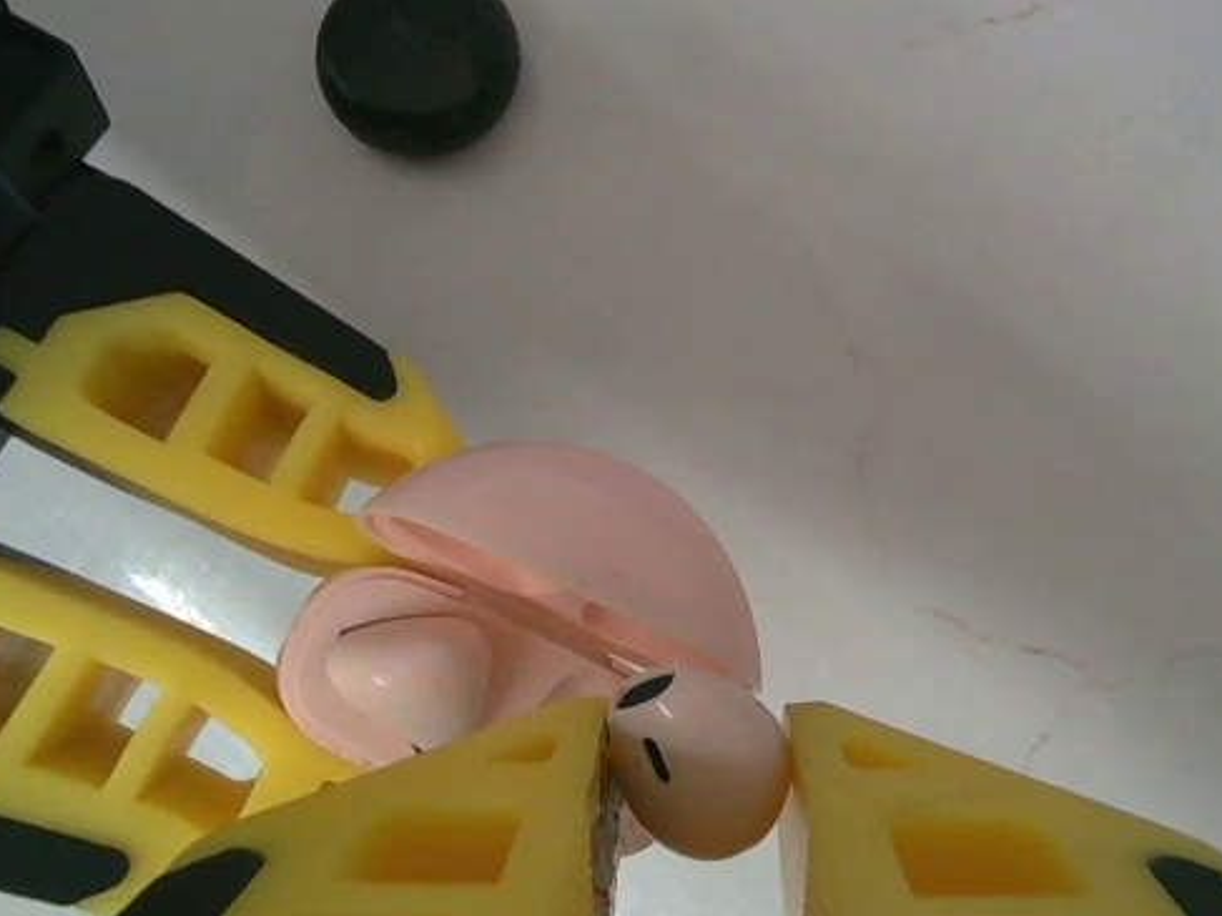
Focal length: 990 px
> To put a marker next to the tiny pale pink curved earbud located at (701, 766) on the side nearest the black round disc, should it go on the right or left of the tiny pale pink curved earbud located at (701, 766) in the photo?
left
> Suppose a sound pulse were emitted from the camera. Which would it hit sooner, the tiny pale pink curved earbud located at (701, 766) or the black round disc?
the tiny pale pink curved earbud
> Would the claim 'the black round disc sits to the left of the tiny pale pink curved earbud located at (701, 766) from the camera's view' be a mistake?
no
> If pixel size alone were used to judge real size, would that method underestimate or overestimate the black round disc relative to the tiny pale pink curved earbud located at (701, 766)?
underestimate
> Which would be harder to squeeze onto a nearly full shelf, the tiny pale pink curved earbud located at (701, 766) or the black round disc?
the black round disc
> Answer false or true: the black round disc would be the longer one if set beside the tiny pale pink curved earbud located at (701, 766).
true
